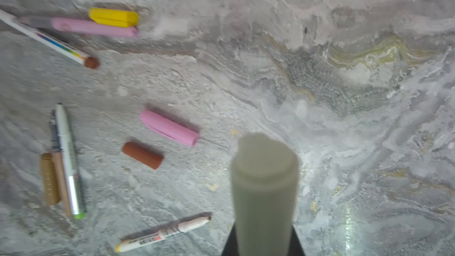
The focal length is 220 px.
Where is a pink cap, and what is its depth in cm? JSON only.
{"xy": [155, 122], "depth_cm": 20.8}
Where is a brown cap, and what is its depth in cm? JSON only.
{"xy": [140, 154], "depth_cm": 22.1}
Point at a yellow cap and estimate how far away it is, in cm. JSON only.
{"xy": [114, 18], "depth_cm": 19.2}
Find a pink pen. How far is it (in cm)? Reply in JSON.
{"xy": [62, 24], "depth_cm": 20.2}
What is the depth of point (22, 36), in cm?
22.5
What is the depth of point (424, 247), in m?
0.201
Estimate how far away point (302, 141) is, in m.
0.198
